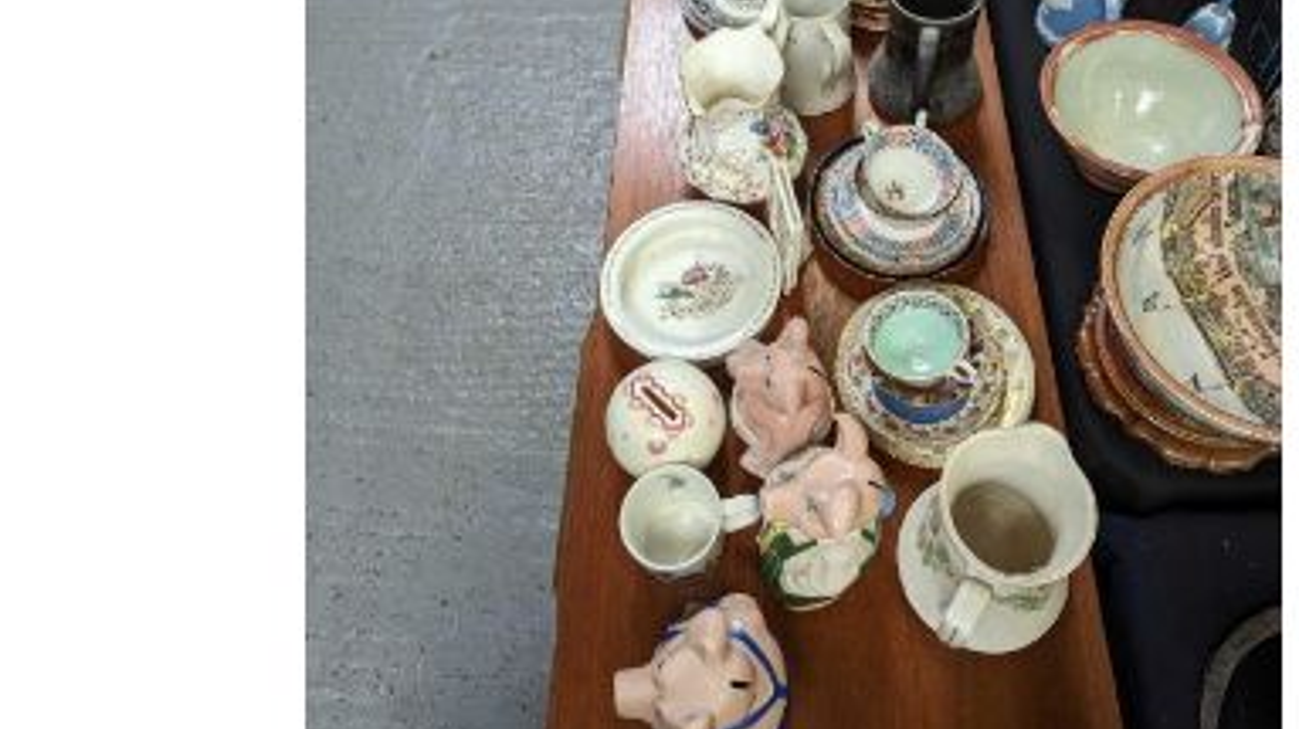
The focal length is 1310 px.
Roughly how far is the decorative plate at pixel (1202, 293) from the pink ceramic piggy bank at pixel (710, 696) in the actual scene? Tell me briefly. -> roughly 46.4 cm
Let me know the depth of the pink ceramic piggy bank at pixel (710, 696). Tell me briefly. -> About 90.6 cm.
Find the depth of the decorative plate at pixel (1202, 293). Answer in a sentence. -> It's about 98.6 cm away.
